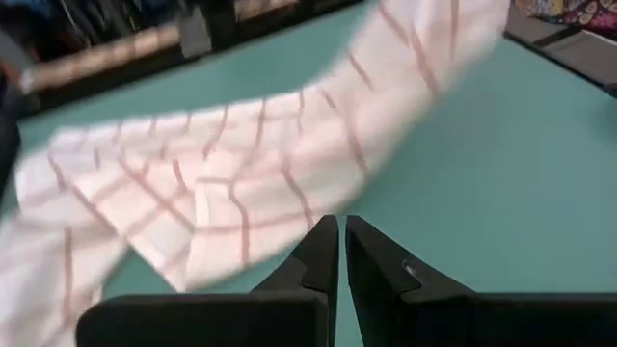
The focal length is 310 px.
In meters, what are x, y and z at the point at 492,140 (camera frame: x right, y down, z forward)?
(0.209, -0.041, 0.357)

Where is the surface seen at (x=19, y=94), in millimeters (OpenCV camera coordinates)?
(-518, -144, 549)

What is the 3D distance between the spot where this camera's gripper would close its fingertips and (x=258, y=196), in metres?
0.22

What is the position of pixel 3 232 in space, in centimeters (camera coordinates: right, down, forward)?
(-35.6, 6.6, 35.8)

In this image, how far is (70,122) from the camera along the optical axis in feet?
1.60

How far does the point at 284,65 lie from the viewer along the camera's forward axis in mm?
511

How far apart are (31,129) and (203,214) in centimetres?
39.3

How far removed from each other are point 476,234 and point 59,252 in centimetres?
42.6

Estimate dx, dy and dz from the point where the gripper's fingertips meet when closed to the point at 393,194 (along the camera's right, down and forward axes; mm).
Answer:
(77, 0, 218)

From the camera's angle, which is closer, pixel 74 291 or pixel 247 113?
pixel 74 291

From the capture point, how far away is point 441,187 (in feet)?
1.07

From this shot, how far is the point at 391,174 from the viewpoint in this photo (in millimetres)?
343

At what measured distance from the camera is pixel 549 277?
0.839ft

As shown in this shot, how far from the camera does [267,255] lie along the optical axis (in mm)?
301

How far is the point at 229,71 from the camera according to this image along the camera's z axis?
52.0 centimetres

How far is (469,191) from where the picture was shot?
318 millimetres

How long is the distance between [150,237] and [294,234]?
0.15 meters

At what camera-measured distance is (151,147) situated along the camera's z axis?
411 millimetres

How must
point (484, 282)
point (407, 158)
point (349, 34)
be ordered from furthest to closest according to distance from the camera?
1. point (349, 34)
2. point (407, 158)
3. point (484, 282)

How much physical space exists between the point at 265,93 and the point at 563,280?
1.334ft

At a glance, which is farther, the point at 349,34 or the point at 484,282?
the point at 349,34

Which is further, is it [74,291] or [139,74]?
[139,74]

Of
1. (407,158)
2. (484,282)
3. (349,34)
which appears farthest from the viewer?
(349,34)

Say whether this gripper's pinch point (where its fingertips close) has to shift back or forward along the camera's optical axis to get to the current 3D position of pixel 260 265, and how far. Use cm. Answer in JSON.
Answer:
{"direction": "forward", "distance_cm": 18.8}

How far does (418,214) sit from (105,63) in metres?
0.63

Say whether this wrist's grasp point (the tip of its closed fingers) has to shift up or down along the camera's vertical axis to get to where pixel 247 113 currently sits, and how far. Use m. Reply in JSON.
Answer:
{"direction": "up", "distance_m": 0.104}

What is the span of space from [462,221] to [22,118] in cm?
67.5
